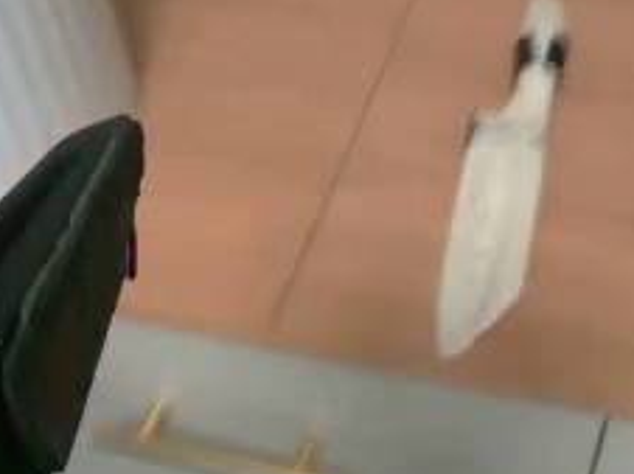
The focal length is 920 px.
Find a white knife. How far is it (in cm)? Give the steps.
Position in the image: (506, 136)
Endpoints: (463, 170), (540, 184)
Size in pixels = √((540 − 463)² + (184 − 170)²) = 78 px
True size ≈ 3.8 cm
Distance from the camera = focal length × true size ÷ size in pixels = 920 × 3.8 ÷ 78 = 44.8 cm
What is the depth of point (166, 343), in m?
0.41
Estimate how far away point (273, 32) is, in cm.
53.6
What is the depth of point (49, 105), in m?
0.45
